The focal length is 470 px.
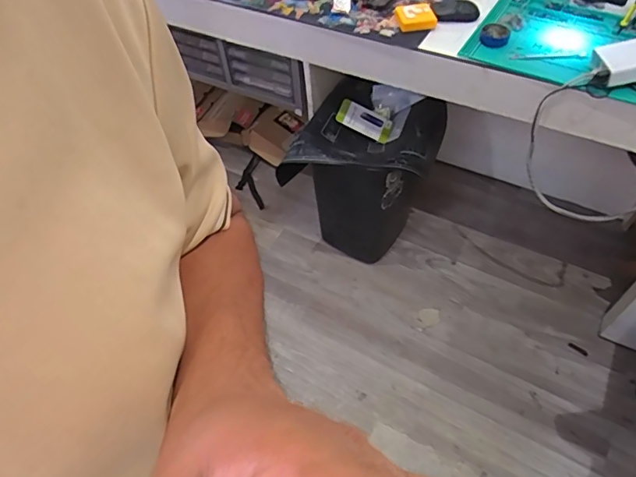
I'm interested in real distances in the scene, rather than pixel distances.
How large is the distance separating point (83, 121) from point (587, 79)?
0.907 meters

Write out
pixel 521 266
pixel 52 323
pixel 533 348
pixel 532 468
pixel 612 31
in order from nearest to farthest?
pixel 52 323 → pixel 612 31 → pixel 532 468 → pixel 533 348 → pixel 521 266

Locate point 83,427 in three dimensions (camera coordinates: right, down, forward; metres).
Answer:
(-0.090, 0.073, 0.181)

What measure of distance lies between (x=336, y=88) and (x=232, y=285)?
1040 mm

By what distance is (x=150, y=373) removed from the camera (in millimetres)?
208

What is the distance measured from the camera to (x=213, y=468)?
144 millimetres

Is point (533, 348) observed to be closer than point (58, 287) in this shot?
No

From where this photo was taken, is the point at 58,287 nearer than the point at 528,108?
Yes

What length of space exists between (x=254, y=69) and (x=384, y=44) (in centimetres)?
53.3

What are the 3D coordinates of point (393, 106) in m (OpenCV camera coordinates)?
(0.215, -0.378, 1.344)

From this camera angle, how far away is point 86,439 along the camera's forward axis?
183mm

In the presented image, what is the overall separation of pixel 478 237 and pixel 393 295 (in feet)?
1.215

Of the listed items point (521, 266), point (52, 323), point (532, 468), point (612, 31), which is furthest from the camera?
point (521, 266)

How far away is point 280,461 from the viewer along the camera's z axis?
13.0cm

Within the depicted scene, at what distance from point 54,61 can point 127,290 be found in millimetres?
95

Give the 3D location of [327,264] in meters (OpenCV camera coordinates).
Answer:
(0.033, 0.088, 1.589)

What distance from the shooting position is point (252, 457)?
13.5 cm

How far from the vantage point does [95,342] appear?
0.602ft

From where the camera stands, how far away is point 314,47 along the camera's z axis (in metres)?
1.117

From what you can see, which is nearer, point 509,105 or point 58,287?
point 58,287

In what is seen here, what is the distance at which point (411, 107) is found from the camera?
4.321ft

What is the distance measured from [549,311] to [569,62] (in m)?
0.822

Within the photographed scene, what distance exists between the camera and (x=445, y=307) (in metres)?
1.478
